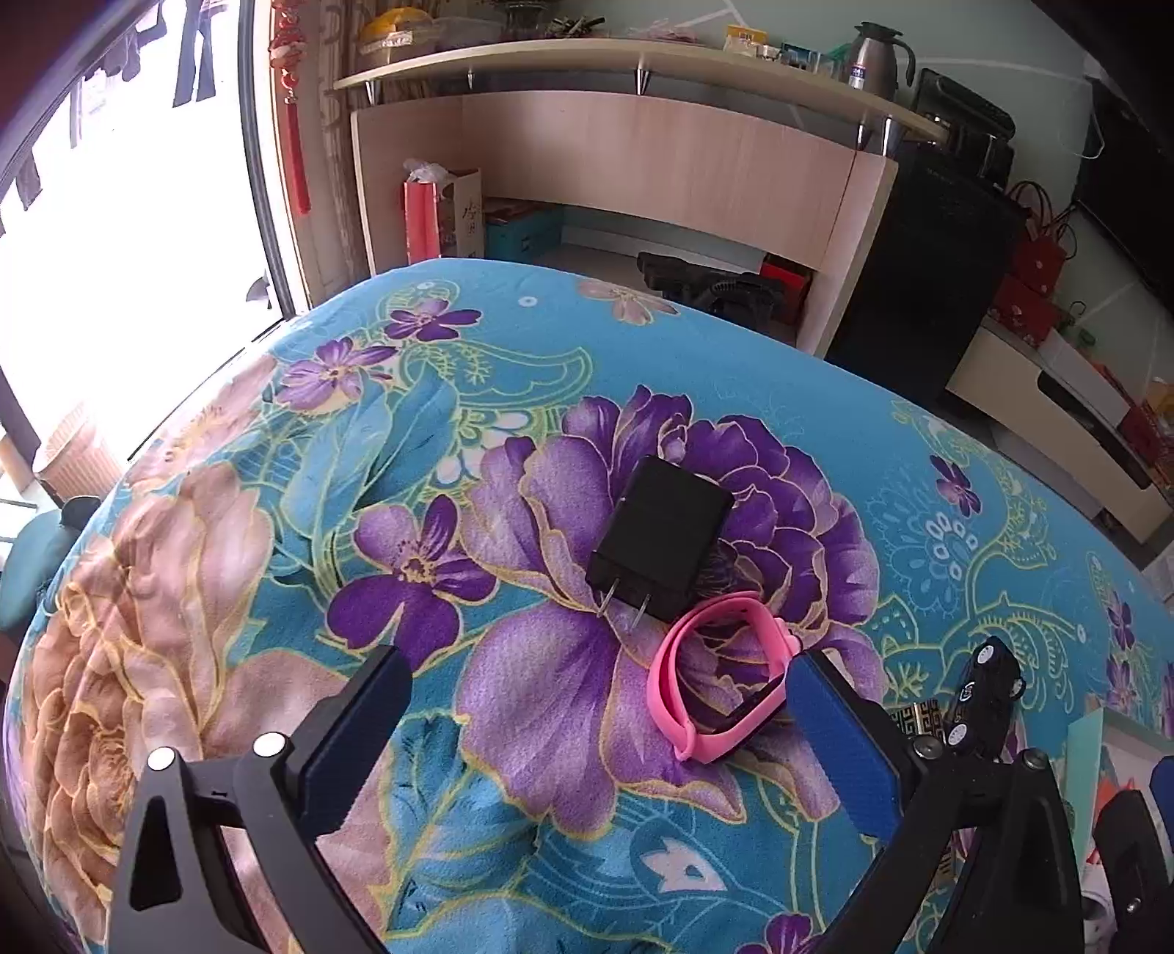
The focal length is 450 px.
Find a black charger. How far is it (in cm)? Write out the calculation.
Location: (666, 521)
Edge pixels: (631, 605), (685, 470)
Apparent size = √((685 − 631)² + (605 − 470)²) = 145 px
Real size ≈ 5.6 cm
Depth = focal length × real size / apparent size = 450 × 5.6 / 145 = 17.4 cm
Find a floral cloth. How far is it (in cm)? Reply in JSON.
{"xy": [417, 465], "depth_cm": 19.5}
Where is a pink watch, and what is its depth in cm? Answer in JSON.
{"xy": [776, 641], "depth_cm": 15.4}
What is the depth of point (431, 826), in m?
0.11
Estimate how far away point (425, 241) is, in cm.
99.9
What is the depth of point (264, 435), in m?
0.19
